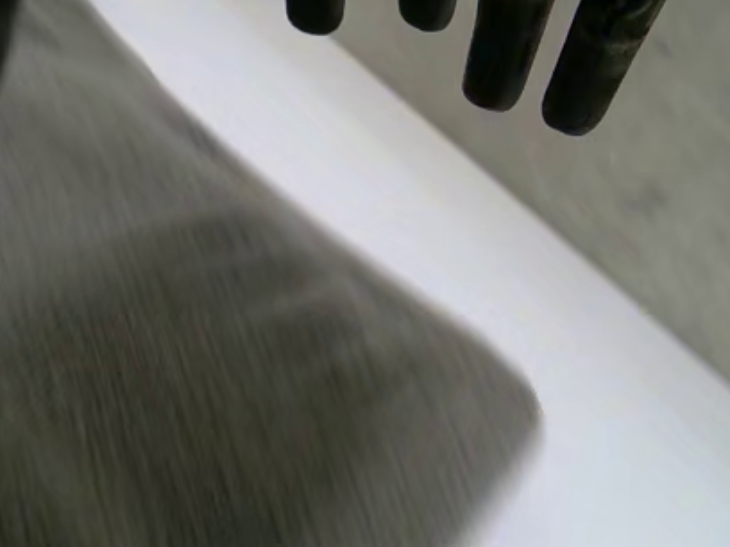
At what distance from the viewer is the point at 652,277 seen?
62.8 centimetres

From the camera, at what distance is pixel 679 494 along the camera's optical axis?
1.342 ft

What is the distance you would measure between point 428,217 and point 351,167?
0.06 m

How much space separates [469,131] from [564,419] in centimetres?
34.9

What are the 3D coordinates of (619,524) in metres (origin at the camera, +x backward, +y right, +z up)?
(-0.359, 0.124, -0.124)

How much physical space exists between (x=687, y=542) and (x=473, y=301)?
171mm

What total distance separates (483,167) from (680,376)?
24.8 centimetres

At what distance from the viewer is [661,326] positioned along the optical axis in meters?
0.63

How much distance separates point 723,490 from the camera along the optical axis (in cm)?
44.1

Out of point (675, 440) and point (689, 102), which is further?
point (689, 102)

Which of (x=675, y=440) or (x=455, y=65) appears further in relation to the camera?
(x=455, y=65)

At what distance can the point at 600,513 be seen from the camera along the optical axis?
1.174 feet

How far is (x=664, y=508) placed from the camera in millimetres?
390

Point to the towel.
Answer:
[169, 447]

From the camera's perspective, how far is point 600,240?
64.2 centimetres

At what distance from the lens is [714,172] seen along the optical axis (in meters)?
0.59

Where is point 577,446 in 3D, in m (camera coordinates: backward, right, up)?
(-0.390, 0.112, -0.093)
